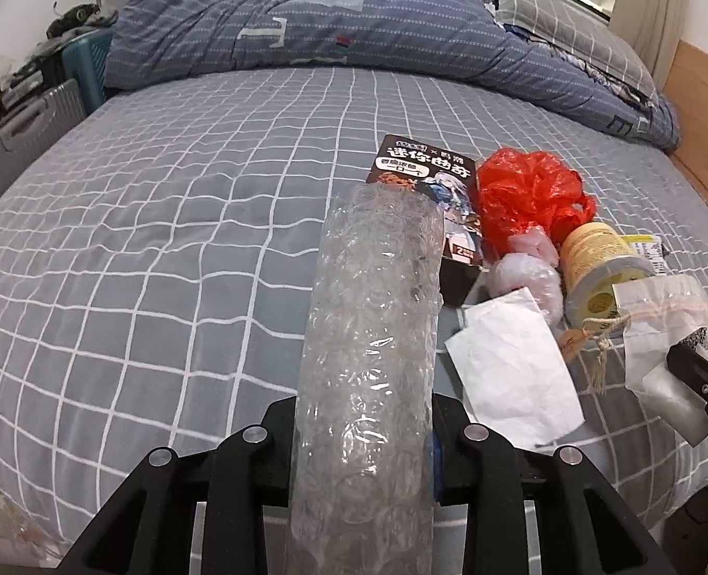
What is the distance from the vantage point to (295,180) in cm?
30.4

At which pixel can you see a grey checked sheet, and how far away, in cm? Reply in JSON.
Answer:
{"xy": [159, 271], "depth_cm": 21.7}

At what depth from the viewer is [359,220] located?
0.11m

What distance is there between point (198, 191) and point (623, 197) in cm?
64.0

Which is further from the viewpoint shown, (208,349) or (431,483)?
(208,349)

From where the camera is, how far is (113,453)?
0.433 ft

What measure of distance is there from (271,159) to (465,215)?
0.23 m

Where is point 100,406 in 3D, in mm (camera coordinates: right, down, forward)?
(-164, 74, 146)

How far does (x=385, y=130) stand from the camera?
0.42 meters

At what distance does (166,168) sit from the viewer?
32.2cm

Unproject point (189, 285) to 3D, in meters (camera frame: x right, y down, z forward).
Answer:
(-0.120, -0.003, 0.213)

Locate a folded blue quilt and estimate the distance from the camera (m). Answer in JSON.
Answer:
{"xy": [314, 27], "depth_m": 0.580}

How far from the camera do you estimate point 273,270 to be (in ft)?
0.74

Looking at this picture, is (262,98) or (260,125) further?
(262,98)

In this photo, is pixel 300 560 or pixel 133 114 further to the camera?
pixel 133 114

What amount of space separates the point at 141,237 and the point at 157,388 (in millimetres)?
153

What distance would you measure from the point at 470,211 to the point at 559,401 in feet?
0.48

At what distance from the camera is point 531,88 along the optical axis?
0.65 m

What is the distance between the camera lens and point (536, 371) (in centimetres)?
15.9
